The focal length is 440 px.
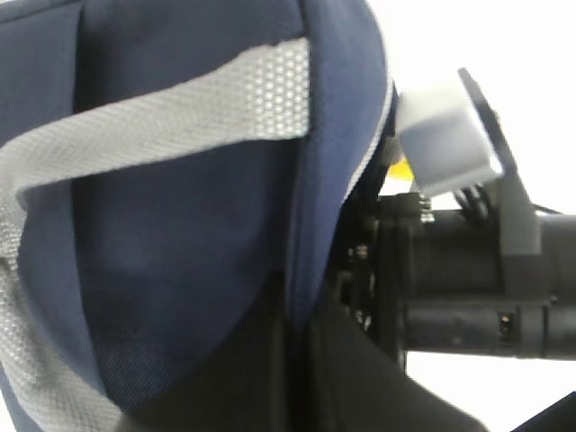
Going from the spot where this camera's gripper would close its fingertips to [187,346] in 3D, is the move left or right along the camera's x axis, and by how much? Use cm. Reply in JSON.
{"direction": "left", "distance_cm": 2.9}

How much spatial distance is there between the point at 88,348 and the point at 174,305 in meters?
0.02

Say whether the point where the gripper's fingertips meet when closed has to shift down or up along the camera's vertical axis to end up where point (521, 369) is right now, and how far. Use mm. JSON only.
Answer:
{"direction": "down", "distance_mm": 163}

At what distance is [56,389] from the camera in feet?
0.37

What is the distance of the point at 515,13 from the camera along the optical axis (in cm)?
45.6

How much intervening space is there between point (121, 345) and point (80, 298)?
0.053 ft

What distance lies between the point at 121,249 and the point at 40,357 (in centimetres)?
3.4

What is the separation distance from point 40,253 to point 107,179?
1.02 inches

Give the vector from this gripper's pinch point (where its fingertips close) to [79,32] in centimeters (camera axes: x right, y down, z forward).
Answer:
(-5.9, -7.7, 0.0)

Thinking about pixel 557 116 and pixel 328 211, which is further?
pixel 557 116

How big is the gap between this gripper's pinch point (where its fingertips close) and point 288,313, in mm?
27

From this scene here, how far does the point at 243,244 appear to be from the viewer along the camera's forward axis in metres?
0.11

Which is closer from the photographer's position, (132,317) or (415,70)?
(132,317)

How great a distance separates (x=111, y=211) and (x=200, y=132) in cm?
3.7

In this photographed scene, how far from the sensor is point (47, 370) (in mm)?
114

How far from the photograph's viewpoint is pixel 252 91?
92 millimetres

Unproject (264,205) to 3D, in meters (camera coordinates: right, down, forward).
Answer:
(-0.006, 0.001, 0.108)

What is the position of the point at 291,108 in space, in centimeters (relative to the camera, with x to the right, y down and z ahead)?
(0.1, -1.9, 9.2)

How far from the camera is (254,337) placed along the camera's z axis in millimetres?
83

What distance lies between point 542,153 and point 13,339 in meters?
0.52

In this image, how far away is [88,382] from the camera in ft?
0.38

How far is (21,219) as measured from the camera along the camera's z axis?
0.12m

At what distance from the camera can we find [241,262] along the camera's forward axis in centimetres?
11.1

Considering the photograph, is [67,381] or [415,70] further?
[415,70]

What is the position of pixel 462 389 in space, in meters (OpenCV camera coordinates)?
(0.182, 0.198, 0.469)
